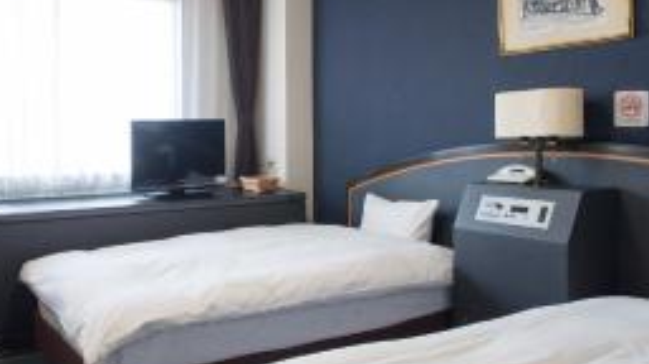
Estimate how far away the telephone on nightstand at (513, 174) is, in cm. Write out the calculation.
Opposite edges: (487, 176), (535, 176)
True size ~ 23.8 cm
Size in pixels = 535 - 487 = 48 px
Focal length ~ 660 px
Depth = focal length * true size / size in pixels = 660 * 23.8 / 48 = 327.2 cm
